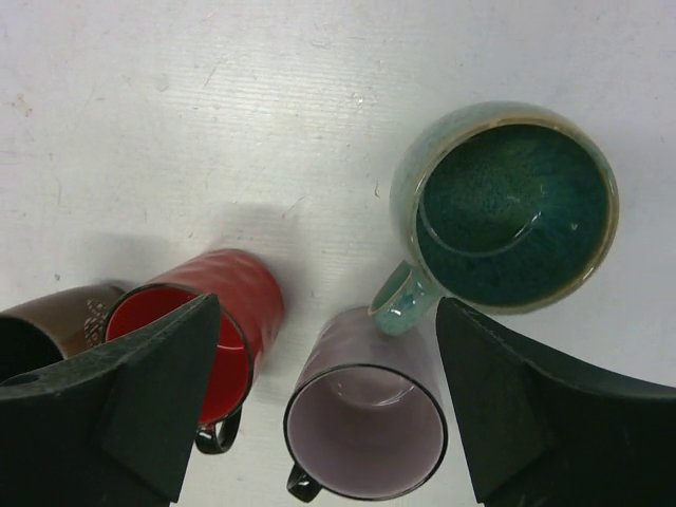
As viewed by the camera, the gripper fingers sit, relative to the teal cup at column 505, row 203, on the left.
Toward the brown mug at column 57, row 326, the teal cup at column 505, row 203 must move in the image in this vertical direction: down.
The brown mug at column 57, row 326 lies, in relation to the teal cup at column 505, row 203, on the left side of it in the image.
